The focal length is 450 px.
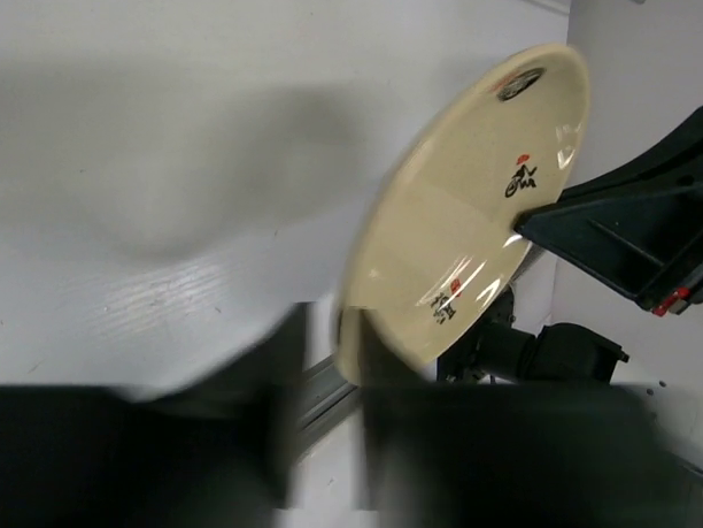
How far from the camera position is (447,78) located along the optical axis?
401mm

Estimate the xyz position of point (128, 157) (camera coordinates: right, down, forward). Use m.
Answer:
(-0.102, -0.049, 0.204)

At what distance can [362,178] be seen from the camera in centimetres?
33.7

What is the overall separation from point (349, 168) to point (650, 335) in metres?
0.634

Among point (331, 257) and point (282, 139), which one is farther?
point (331, 257)

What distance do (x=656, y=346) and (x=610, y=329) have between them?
6.7 centimetres

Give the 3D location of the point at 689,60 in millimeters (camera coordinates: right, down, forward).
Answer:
(433, -260, 575)

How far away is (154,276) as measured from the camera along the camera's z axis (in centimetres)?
22.6

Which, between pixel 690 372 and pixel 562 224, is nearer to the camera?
pixel 562 224

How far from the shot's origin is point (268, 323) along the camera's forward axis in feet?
0.962

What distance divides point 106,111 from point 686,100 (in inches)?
27.12

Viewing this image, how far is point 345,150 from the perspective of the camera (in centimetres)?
31.6

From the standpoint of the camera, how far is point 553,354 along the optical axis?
48.0 centimetres

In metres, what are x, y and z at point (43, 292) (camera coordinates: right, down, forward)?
(-0.131, 0.012, 0.189)

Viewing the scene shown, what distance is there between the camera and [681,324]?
2.211 ft

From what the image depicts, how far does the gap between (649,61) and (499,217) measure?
0.556m

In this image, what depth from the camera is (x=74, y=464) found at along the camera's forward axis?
30 millimetres

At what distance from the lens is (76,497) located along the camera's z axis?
29mm

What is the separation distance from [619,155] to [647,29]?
0.165 metres

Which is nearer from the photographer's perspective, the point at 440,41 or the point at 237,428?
the point at 237,428

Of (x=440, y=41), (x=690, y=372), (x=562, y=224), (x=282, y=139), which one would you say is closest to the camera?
(x=562, y=224)

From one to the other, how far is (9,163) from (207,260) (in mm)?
100

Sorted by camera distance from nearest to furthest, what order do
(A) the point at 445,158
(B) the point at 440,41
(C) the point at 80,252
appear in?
(A) the point at 445,158 → (C) the point at 80,252 → (B) the point at 440,41
